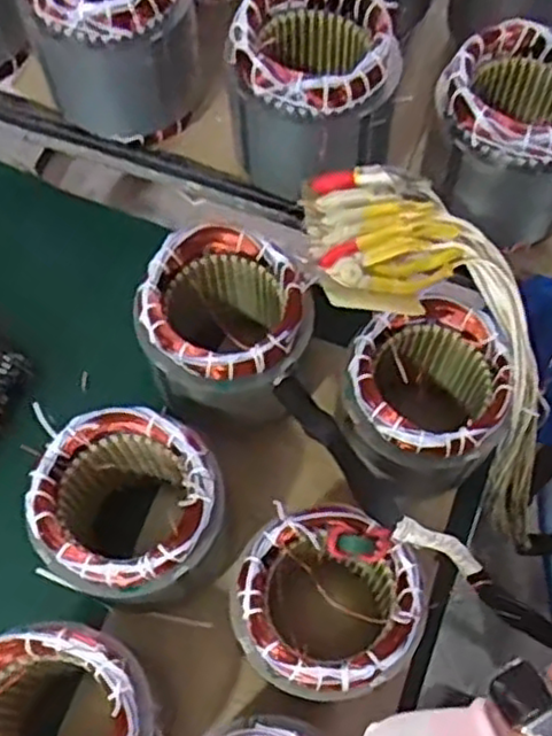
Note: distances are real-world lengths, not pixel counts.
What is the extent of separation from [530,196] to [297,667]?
46.7cm

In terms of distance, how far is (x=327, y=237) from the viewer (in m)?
0.64

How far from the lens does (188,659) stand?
2.350 feet

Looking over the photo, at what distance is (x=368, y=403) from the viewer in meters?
0.65

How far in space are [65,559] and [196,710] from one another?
22.6 cm

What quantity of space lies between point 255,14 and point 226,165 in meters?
0.15

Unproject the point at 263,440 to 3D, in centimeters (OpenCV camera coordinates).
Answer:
(-1.2, 7.5, 79.3)

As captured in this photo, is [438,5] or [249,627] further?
[438,5]

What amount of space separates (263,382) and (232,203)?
10.10 inches

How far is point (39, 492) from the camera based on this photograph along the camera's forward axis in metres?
0.62

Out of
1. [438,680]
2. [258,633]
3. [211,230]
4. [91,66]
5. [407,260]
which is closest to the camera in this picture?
[258,633]

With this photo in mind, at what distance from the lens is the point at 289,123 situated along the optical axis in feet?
2.38

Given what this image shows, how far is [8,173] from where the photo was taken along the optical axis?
0.94 metres

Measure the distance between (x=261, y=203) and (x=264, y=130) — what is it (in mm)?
106

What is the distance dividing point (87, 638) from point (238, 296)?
0.36 m

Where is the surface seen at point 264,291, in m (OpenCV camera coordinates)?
(-0.009, -0.071, 0.757)

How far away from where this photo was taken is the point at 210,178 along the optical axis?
0.85 m

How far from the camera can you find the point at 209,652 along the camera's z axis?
0.72 metres

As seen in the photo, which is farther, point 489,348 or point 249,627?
point 489,348

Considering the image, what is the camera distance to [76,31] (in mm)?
760

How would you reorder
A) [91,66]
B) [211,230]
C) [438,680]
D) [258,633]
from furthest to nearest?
[438,680]
[91,66]
[211,230]
[258,633]

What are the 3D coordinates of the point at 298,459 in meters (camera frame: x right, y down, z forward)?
(0.024, 0.095, 0.795)

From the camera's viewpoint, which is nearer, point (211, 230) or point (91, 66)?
point (211, 230)
